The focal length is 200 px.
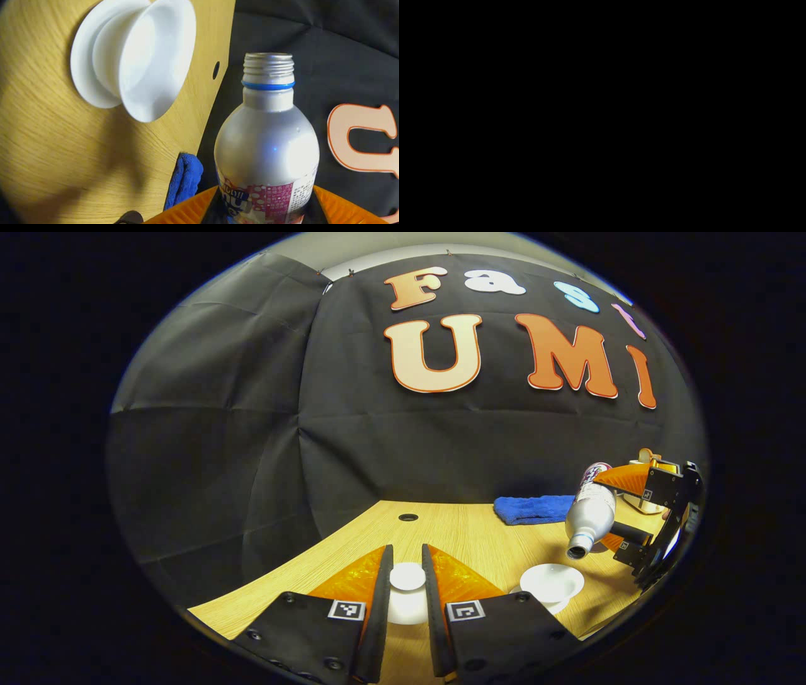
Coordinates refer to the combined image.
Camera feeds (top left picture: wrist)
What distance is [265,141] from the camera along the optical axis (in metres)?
0.085

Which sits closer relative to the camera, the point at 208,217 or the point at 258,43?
the point at 208,217

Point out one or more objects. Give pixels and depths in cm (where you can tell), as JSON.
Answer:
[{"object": "teacup", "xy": [149, 57]}, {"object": "dark round coaster", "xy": [133, 216]}, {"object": "towel", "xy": [182, 178], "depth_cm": 32.6}, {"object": "water bottle", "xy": [266, 154]}]

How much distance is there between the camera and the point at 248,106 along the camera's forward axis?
96 mm

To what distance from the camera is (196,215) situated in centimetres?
10.5

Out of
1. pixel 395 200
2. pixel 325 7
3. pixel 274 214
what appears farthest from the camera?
pixel 325 7

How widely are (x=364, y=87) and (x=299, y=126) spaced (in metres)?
0.755

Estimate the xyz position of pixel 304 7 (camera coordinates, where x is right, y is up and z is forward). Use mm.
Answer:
(391, 488, 608)

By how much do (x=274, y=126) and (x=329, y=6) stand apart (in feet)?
2.752

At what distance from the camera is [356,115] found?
49.8cm

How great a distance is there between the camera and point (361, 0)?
467mm

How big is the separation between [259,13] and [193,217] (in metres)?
0.839

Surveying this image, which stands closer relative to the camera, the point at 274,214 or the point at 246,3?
the point at 274,214

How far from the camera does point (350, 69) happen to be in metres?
0.601

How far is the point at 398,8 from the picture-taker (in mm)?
393

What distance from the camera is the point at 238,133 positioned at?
94mm

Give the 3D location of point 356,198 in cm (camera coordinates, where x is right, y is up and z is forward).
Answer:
(39.6, -28.5, 35.6)

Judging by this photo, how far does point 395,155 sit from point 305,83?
44.8cm
